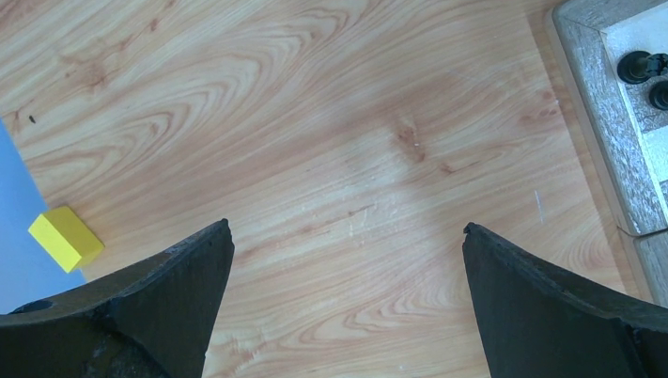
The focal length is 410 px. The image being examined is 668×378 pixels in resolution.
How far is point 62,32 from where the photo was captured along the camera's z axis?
1.074 feet

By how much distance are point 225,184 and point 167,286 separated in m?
0.229

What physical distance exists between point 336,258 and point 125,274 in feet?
0.735

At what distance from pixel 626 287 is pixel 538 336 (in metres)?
0.232

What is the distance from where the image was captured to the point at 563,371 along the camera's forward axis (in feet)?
0.260

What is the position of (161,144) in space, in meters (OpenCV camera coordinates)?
(-0.137, -0.036, 0.328)

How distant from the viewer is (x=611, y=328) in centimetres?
6.5

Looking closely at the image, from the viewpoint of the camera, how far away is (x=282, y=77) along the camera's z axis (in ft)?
0.953

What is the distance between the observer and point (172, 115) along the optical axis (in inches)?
12.58

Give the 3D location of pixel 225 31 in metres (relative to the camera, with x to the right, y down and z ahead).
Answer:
(-0.078, -0.113, 0.293)

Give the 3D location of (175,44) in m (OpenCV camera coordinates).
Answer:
(-0.118, -0.108, 0.305)

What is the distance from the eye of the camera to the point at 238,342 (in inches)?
13.97

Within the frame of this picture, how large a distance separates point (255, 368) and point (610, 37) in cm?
35.4

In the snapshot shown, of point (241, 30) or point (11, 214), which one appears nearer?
point (241, 30)

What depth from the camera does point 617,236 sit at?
10.14 inches

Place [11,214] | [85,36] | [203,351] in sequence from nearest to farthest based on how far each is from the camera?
[203,351]
[85,36]
[11,214]

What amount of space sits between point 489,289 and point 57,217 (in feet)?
1.193

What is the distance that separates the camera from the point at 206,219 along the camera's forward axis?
0.334 meters

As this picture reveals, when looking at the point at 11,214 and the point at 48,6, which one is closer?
the point at 48,6

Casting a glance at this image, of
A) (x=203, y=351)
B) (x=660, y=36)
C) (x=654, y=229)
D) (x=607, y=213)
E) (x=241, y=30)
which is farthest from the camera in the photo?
(x=241, y=30)

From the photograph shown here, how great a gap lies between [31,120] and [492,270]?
1.291ft

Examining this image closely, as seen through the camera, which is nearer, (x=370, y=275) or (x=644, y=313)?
(x=644, y=313)

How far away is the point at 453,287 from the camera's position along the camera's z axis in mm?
294
